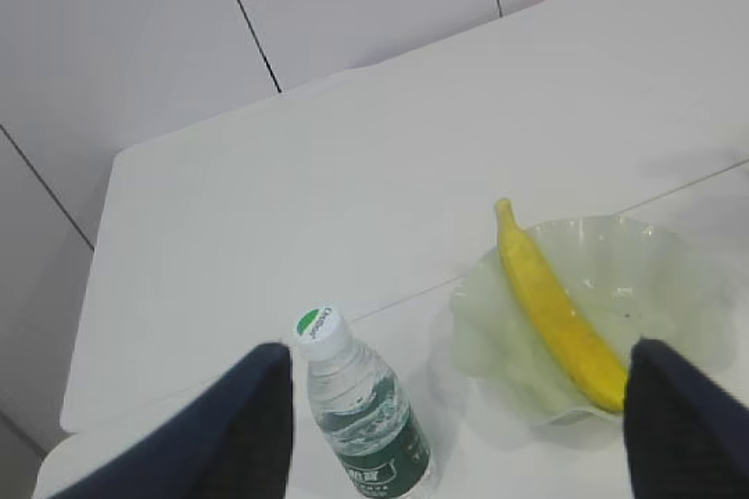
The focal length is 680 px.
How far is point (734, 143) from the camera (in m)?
0.733
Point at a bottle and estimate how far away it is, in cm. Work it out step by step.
Location: (365, 419)
Edges: (322, 429), (401, 390)
Span in the image = sqrt((401 - 322)^2 + (429 - 390)^2) = 88 px
Physical span: about 5.5 cm
Distance = focal length * physical span / span in the image = 680 * 5.5 / 88 = 42.5 cm
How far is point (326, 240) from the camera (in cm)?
77.4
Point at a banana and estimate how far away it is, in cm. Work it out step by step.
Location: (577, 347)
Edges: (534, 324), (569, 299)
Span in the image = sqrt((569 - 534)^2 + (324 - 299)^2) = 43 px
Physical span: about 3.5 cm
Distance = focal length * physical span / span in the image = 680 * 3.5 / 43 = 55.3 cm
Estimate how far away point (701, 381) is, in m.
0.100
